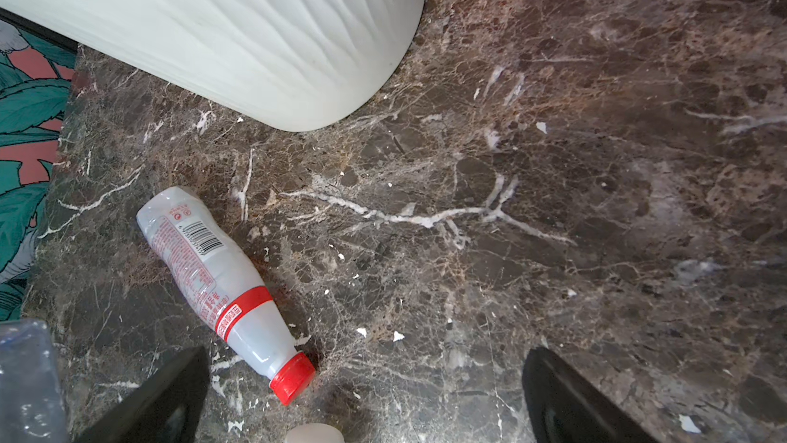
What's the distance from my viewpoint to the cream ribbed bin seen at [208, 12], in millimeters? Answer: Seen from the camera, the cream ribbed bin seen at [208, 12] lies at a depth of 154 millimeters.
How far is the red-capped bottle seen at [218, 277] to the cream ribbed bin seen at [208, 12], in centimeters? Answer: The direct distance between the red-capped bottle seen at [218, 277] and the cream ribbed bin seen at [208, 12] works out to 17.4 centimeters.
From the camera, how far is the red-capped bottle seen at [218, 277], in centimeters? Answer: In camera coordinates, the red-capped bottle seen at [218, 277] has a depth of 24.3 centimeters.
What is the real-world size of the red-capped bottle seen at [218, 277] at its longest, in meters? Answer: The real-world length of the red-capped bottle seen at [218, 277] comes to approximately 0.200 meters.
